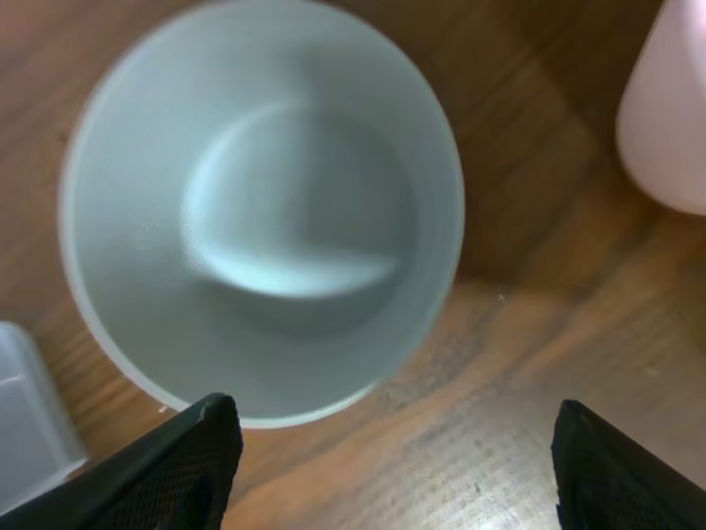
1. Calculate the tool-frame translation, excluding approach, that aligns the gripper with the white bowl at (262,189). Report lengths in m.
Left 0.048m, then up 0.022m.
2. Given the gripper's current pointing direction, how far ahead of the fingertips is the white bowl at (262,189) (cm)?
10.2cm.
